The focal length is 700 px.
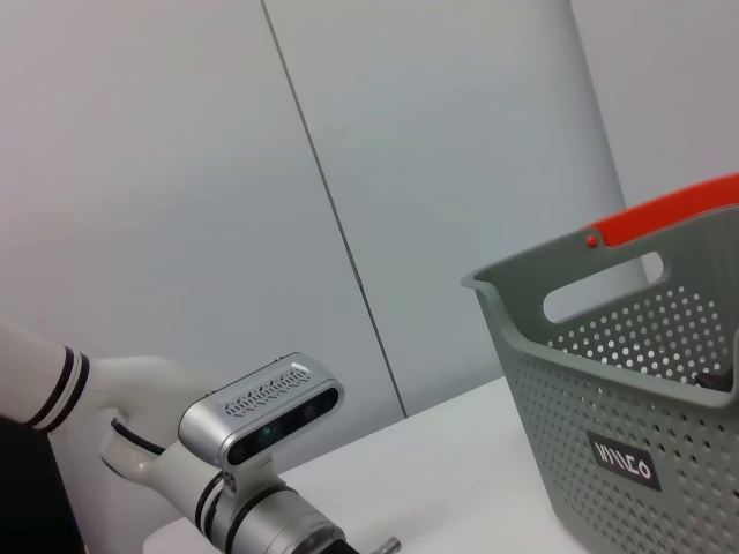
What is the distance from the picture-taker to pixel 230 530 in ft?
1.42

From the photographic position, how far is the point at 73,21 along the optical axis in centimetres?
74.6

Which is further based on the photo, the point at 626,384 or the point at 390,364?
the point at 390,364

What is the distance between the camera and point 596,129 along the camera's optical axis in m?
0.91

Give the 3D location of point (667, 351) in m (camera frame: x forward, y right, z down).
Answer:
(0.580, 0.239, 0.059)

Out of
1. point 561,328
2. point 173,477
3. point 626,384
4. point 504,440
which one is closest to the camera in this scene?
point 626,384

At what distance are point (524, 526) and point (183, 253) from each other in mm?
477

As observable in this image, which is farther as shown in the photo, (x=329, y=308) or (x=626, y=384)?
(x=329, y=308)

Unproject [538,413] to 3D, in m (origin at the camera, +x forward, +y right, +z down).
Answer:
(0.465, 0.107, 0.089)

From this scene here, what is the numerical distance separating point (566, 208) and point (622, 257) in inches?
13.98

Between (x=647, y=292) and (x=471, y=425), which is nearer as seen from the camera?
(x=647, y=292)

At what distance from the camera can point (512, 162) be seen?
889 millimetres

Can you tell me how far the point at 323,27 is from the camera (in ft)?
2.65

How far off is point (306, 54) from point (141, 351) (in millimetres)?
388

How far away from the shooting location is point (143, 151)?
2.550 ft

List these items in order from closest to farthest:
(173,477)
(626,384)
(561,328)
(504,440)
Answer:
(626,384), (173,477), (561,328), (504,440)

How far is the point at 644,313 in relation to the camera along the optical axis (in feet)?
1.89

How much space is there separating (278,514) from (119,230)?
0.46 m

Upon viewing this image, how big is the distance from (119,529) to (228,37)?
57.0 centimetres

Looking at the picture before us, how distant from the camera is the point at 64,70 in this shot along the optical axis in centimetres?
74.9

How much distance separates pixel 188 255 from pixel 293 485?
11.13 inches

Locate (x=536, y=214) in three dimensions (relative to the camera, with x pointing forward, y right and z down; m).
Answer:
(0.905, 0.206, -0.085)

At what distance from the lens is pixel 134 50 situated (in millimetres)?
763
